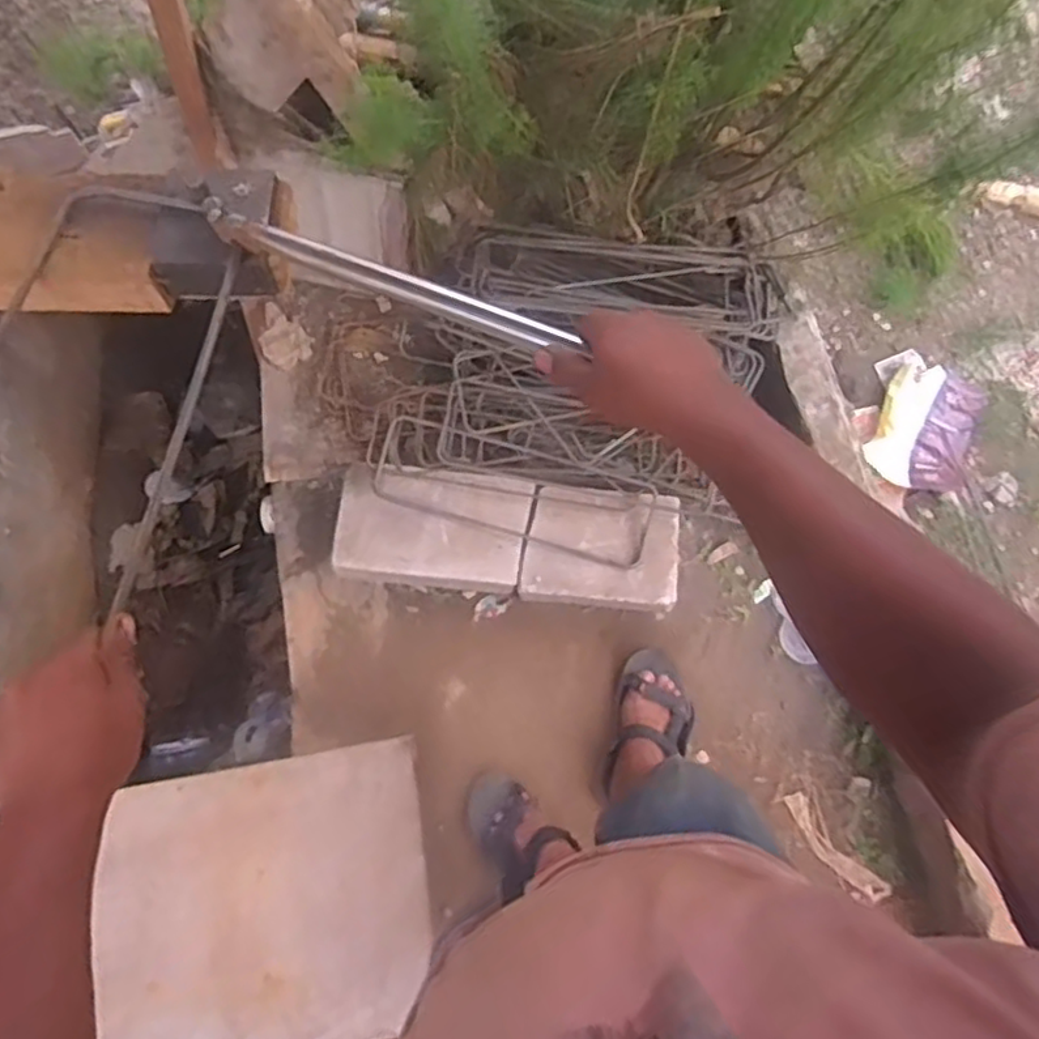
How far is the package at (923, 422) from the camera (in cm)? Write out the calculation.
Opposite edges: (938, 366), (912, 491)
Real size ≈ 25.2 cm
Apparent size = √((938 − 912)² + (491 − 366)²) = 128 px
Focal length ≈ 790 px
Depth = focal length × real size ÷ apparent size = 790 × 25.2 ÷ 128 = 155.5 cm
